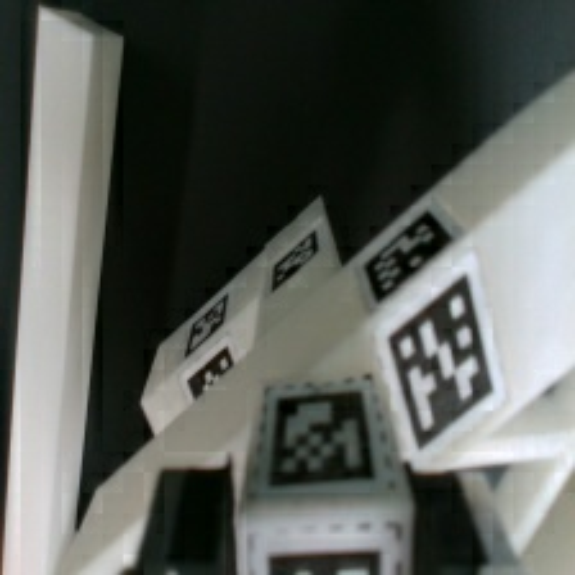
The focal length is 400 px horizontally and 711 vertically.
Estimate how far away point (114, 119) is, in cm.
18.6
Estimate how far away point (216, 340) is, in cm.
17.6
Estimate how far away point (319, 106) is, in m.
0.188
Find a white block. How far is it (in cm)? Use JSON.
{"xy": [75, 73], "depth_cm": 15.6}
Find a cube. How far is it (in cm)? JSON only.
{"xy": [327, 489], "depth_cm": 6.7}
